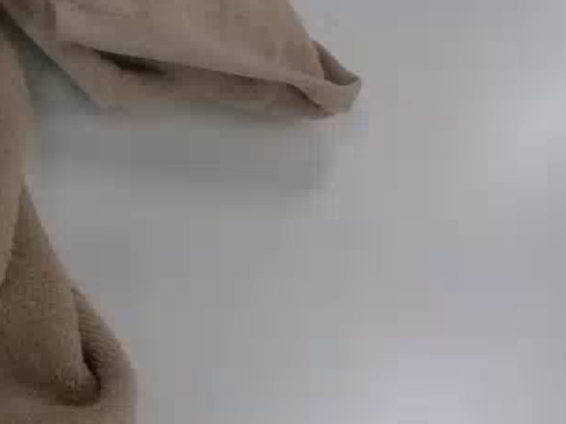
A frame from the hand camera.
Work out how much farther pixel <213, 86> lies from the camera than pixel <38, 415> does. Roughly is fine. -> 4 inches
How far back from the lens is pixel <544, 151>? Roughly is fine. -> 22 inches
What's the z-distance of pixel <265, 415> from the camera? Roughly is fine. -> 13 inches
